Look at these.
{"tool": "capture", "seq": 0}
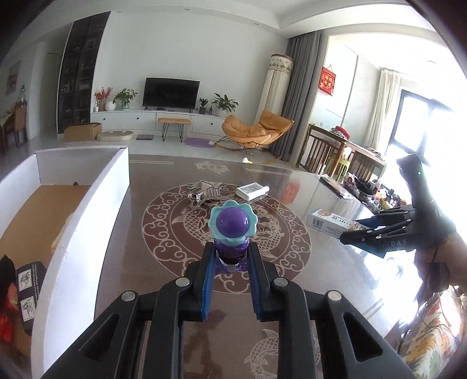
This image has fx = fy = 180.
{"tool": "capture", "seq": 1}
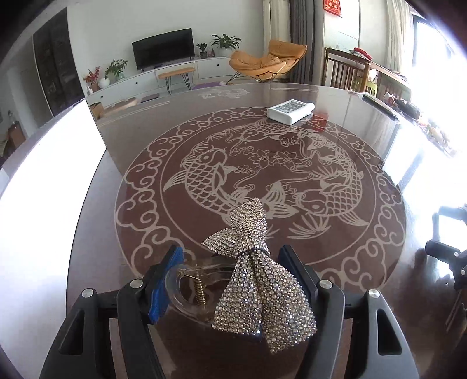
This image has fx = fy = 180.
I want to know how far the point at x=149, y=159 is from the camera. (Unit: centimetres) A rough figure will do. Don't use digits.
Twenty-two centimetres
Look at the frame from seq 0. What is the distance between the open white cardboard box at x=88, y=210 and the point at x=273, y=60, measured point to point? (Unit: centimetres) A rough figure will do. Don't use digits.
Three hundred twenty-eight centimetres
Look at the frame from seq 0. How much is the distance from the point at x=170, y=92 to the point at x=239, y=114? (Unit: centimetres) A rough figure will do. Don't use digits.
One hundred twenty-four centimetres
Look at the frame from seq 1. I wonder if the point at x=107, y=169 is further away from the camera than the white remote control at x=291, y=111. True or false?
False
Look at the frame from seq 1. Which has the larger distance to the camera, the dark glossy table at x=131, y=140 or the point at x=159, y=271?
The dark glossy table at x=131, y=140
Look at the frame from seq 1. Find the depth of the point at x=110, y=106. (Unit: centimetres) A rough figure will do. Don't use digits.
Two hundred centimetres
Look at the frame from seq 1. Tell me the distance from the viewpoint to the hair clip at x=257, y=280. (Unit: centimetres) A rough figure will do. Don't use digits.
Seven centimetres
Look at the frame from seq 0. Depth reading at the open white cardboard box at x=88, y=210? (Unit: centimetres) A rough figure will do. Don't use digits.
Eighteen centimetres
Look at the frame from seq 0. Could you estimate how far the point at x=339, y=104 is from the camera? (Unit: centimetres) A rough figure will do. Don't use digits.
Two hundred twenty-four centimetres
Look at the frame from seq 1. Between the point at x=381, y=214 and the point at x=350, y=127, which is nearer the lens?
The point at x=381, y=214
